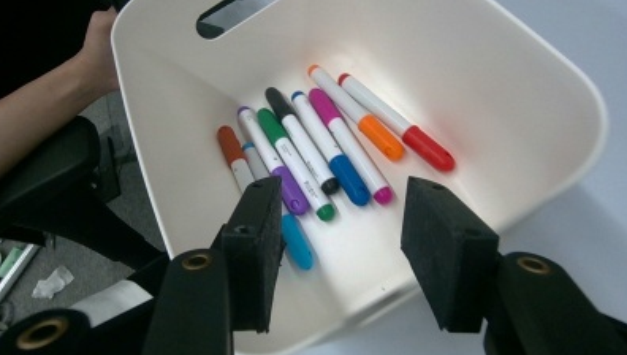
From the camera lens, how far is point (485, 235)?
0.226 feet

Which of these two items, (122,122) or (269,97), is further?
(122,122)

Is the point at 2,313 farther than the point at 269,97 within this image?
Yes

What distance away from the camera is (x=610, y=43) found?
28.7cm

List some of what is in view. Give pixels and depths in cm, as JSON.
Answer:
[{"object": "bin", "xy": [368, 259], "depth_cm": 26.5}]

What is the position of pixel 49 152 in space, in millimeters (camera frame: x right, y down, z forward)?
(-291, -27, 374)

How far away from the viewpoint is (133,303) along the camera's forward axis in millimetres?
396

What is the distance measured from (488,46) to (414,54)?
3.47 inches

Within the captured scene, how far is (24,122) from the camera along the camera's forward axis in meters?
0.360

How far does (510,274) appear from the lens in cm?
6.4

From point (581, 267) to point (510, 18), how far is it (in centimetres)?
17.9

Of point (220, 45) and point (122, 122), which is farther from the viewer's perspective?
point (122, 122)

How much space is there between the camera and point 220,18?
0.416 meters

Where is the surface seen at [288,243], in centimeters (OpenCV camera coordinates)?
(-1.9, 5.2, 27.2)

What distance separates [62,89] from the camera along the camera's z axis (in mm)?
371

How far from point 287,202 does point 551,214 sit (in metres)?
0.197

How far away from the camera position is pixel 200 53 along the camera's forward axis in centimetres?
29.3

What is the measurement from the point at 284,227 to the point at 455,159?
145mm
